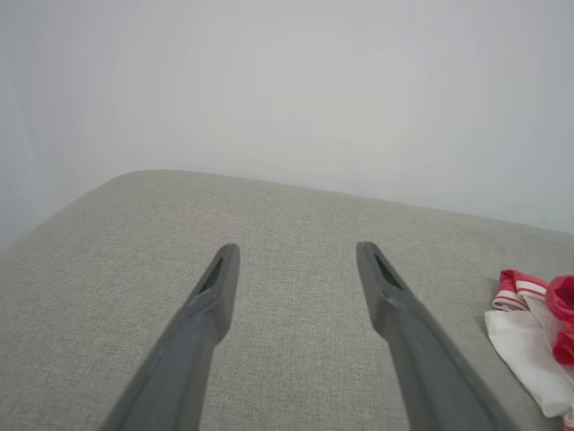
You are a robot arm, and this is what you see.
Distance from camera to pixel (488, 157) minus distance to pixel (420, 343): what is it? I need it in cm. No need to be exact.

54 centimeters

Estimate, in the real 3D scene, the distance from pixel (269, 348) to pixel (488, 157). I need it in cm. No need to be exact.

63 centimeters

Give the range difference of pixel (281, 144) relative to pixel (30, 292). I need it in cm. No need to be exact.

35 centimeters

